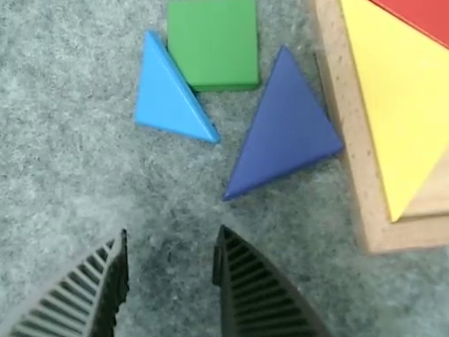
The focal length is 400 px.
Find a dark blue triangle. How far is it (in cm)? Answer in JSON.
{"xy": [284, 128], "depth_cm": 14.9}
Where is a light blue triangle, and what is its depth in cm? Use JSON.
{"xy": [169, 98], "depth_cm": 15.0}
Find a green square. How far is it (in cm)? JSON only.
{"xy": [213, 42], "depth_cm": 15.8}
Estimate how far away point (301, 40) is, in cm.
16.4
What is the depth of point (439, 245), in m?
0.14
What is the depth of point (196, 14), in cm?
16.0
